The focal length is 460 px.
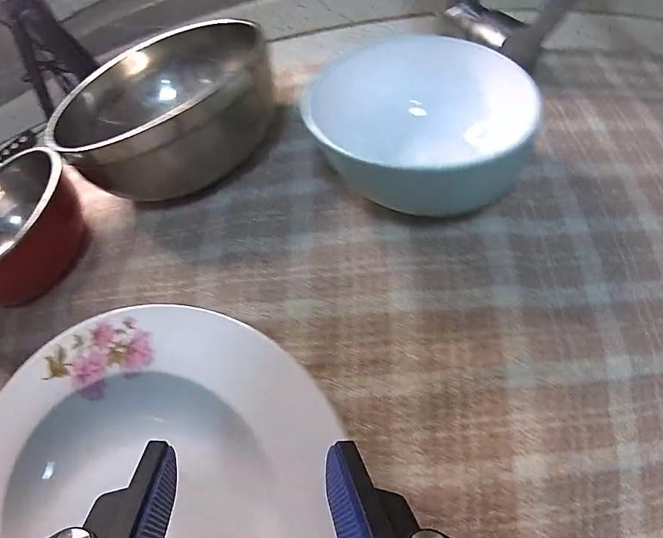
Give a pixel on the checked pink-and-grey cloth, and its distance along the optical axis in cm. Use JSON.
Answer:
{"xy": [582, 338], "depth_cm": 18.9}

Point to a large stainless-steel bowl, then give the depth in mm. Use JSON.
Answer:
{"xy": [172, 113], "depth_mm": 206}

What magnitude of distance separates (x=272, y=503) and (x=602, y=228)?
21.2 centimetres

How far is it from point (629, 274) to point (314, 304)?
0.16m

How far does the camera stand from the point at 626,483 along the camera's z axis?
0.15 metres

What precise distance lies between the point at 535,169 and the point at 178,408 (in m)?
0.23

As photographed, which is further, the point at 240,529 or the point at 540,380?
the point at 540,380

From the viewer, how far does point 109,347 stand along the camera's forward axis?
197mm

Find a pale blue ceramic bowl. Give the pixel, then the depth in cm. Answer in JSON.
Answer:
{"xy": [422, 125], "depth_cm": 23.8}

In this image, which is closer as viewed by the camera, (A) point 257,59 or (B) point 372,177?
(B) point 372,177

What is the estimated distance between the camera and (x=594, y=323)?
0.629 feet

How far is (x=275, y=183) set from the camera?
27.3 centimetres

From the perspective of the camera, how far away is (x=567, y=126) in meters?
0.27

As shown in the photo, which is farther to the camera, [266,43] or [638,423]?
[266,43]

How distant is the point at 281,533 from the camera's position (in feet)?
0.46

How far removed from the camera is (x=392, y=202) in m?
0.21

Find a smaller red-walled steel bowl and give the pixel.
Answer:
(12, 230)

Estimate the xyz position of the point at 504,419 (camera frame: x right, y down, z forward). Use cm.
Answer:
(7.4, 5.9, 17.5)

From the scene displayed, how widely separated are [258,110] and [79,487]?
222 mm

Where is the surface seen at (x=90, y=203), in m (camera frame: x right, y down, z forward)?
(-0.175, -0.054, 0.307)

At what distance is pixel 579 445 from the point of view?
0.534ft
